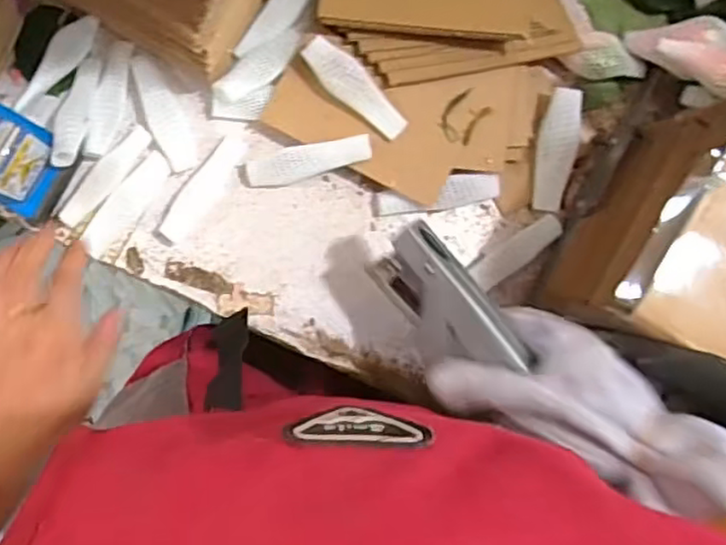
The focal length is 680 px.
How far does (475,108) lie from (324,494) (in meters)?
0.373

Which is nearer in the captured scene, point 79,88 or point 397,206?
point 79,88

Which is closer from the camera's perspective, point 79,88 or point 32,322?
point 32,322

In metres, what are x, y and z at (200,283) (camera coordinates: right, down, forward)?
(-0.119, 0.008, 0.486)

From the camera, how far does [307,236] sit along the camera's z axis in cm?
50.4

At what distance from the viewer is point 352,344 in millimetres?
512

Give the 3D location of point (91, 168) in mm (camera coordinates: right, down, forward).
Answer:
(-192, -74, 457)

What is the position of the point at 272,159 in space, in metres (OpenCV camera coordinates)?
(-0.065, -0.081, 0.480)

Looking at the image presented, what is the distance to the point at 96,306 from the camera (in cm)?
116.9

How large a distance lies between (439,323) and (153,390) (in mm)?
259

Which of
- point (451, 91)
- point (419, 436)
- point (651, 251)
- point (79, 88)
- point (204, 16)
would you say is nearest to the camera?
point (419, 436)

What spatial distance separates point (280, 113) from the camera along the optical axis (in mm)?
482

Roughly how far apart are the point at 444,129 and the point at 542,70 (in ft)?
0.303

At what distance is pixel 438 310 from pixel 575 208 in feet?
0.505

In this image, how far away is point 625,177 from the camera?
50.0 centimetres

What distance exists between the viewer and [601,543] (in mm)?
180

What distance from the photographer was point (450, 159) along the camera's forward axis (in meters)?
0.504

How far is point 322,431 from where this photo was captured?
0.707 ft

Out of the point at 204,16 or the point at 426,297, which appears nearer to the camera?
the point at 204,16

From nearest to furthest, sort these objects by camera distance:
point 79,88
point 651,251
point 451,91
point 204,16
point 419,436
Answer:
point 419,436 < point 204,16 < point 651,251 < point 79,88 < point 451,91

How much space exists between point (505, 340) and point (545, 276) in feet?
0.371

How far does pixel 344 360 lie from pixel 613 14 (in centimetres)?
32.3

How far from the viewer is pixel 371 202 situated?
0.513 meters
